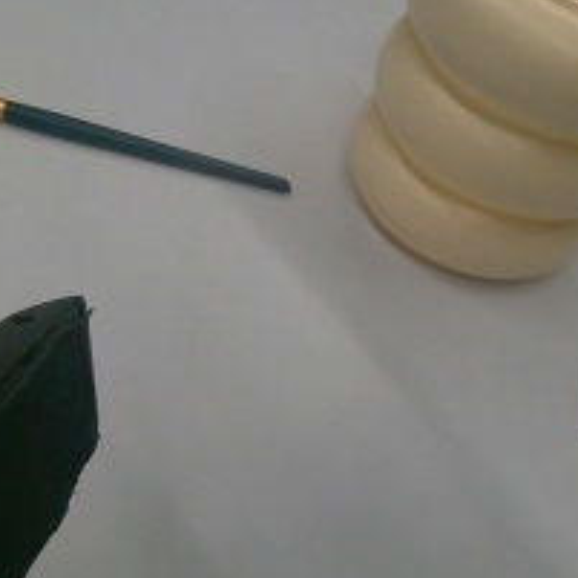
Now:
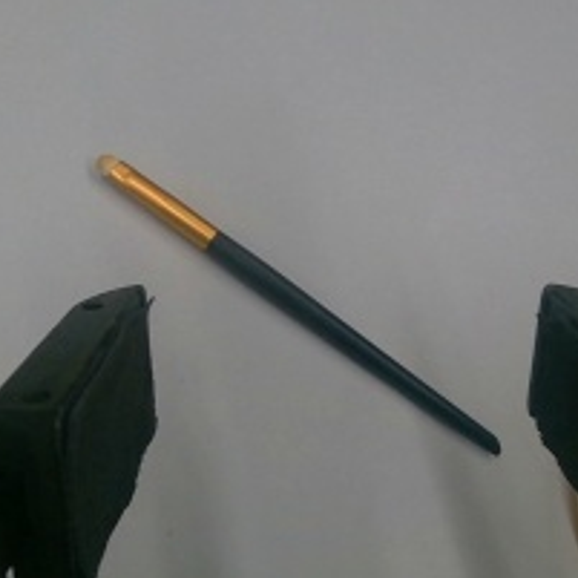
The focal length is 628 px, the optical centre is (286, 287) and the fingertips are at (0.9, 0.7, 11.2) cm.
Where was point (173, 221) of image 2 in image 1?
out of view
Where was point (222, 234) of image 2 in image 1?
[11, 102]
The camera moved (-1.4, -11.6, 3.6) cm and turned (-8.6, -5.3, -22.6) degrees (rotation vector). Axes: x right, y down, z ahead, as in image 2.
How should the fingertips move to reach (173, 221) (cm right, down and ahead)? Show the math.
Same point in image 1: out of view, so can't triangulate
Estimated depth ~ 18.0 cm
Right of the camera = (x - centre x) * depth / focal length = (173 - 286) * 18.0 / 628 = -3.2 cm
Down from the camera = (y - centre y) * depth / focal length = (221 - 287) * 18.0 / 628 = -1.9 cm
From the fingertips = (right, down, depth) - fingertips = (-3.2, -1.9, 18.0) - (0.9, 0.7, 11.2) = (-4.1, -2.6, 6.8) cm
Between the fingers? no
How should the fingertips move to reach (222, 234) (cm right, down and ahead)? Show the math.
Same point in image 1: (11, 102)
Lens distortion: small
Without the rotation = (11, 102) rotated by (8.6, 5.3, 22.6) degrees = (173, -83)
Parallax in y = -83 - 234 = -317 px
Pixels from centre = -83 - 287 = -370 px
Depth = (focal length * move down - pixels from centre * move ahead) / parallax = (628 * (-11.6) - (-370) * 3.6) / (-317) = (-7284.8 - (-1332)) / (-317) = -5952.8 / (-317) = 18.8 cm
Right of the camera = (x - centre x) * depth / focal length = (222 - 286) * 18.8 / 628 = -1.9 cm
Down from the camera = (y - centre y) * depth / focal length = (234 - 287) * 18.8 / 628 = -1.6 cm
From the fingertips = (right, down, depth) - fingertips = (-1.9, -1.6, 18.8) - (0.9, 0.7, 11.2) = (-2.8, -2.3, 7.6) cm
Between the fingers? no
